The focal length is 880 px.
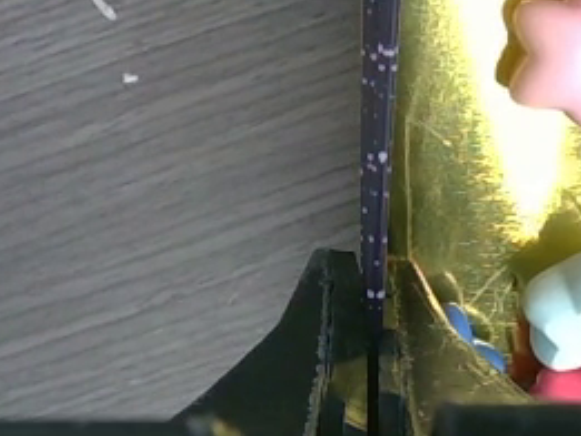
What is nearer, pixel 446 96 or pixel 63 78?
pixel 446 96

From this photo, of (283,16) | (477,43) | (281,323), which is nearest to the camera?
(281,323)

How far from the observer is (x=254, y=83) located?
0.613ft

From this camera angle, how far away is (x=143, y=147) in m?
0.192

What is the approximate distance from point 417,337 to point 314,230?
0.089 metres

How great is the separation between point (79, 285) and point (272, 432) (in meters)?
0.130

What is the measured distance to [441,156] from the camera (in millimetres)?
162

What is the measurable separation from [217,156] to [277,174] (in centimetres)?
1.3

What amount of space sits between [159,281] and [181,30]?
0.055 meters

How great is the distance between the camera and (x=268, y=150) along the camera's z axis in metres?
0.190

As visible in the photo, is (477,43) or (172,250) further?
(172,250)

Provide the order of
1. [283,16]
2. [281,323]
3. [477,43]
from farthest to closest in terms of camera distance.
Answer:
[283,16], [477,43], [281,323]

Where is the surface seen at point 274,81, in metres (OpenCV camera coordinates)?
(-0.003, -0.029, 0.186)

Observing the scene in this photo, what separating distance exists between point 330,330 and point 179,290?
0.095 meters

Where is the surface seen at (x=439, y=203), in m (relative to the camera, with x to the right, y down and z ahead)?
(0.028, -0.003, 0.165)

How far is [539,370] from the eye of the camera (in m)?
0.167

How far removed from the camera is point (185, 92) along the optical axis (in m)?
0.188

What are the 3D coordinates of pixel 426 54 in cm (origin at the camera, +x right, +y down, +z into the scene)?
(2.5, -3.0, 15.6)

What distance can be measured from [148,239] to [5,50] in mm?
50

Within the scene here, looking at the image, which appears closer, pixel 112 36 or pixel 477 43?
pixel 477 43

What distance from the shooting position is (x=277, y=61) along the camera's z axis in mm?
185

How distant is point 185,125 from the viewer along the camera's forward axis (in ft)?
0.623

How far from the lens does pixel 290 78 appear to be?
18.6 cm
